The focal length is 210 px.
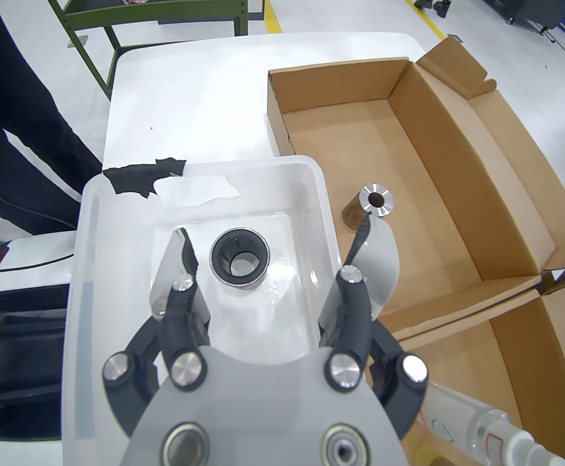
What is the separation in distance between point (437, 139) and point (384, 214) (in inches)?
6.15

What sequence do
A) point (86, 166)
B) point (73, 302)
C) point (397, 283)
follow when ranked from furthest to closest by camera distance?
point (86, 166) → point (397, 283) → point (73, 302)

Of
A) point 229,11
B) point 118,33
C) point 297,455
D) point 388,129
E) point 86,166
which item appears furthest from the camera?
point 118,33

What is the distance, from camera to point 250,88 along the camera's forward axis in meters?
0.34

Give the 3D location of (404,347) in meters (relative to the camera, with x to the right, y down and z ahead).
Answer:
(0.103, 0.098, 0.161)

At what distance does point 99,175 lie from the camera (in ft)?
0.56

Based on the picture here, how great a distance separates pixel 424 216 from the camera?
26.8cm

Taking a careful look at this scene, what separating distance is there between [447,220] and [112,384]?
0.35 metres

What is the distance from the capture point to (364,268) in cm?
9.4

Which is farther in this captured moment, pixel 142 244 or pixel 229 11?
pixel 229 11

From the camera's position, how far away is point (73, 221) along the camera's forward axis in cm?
52.5

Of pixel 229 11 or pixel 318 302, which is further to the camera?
pixel 229 11

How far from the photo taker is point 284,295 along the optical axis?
237 millimetres

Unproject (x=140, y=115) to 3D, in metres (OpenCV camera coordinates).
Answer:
(-0.206, -0.168, 0.315)

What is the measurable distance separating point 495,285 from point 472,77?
346 millimetres

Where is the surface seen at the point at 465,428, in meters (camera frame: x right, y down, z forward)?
(0.135, 0.143, 0.127)

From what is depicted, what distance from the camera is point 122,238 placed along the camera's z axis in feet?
0.70

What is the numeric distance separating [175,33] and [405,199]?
1.86 meters

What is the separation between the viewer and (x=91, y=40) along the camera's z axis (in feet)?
4.19

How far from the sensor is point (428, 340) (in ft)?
0.54

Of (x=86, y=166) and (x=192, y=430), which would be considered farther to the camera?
(x=86, y=166)

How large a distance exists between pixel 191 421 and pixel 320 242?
0.15 metres

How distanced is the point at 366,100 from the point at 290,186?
235 millimetres
